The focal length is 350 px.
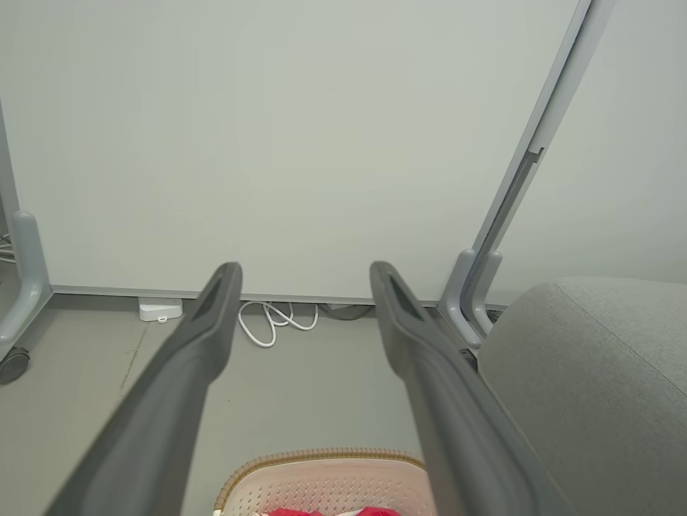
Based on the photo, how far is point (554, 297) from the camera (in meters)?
0.58

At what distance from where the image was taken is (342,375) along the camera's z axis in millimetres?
749

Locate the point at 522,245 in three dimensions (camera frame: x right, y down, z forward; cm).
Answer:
(45.2, -3.1, 90.4)

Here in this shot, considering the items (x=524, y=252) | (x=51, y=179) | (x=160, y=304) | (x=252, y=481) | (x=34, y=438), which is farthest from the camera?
(x=524, y=252)

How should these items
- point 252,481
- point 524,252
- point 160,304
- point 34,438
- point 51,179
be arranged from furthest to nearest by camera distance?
point 524,252 → point 160,304 → point 51,179 → point 34,438 → point 252,481

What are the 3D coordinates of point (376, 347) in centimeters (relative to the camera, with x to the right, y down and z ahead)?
(7.7, 21.4, 83.7)

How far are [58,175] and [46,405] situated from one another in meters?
0.39

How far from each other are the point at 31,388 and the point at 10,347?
80 mm

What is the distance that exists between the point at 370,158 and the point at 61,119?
1.775ft

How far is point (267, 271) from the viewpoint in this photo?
766mm

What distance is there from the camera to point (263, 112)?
0.59 m

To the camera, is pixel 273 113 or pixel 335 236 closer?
pixel 273 113

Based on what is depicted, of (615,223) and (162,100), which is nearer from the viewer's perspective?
(162,100)

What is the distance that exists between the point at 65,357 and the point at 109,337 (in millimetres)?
83

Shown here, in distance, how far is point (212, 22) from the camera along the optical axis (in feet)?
1.65

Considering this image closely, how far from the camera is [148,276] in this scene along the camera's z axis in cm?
70.2

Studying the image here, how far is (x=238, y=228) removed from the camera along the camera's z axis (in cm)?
69.4

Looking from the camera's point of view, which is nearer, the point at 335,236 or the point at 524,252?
the point at 335,236

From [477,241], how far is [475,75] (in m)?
0.38

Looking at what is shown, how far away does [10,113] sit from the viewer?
0.49m

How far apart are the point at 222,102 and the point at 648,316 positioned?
2.375 ft

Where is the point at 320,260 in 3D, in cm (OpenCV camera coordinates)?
(-5.0, 0.7, 78.3)

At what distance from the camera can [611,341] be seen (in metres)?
0.48
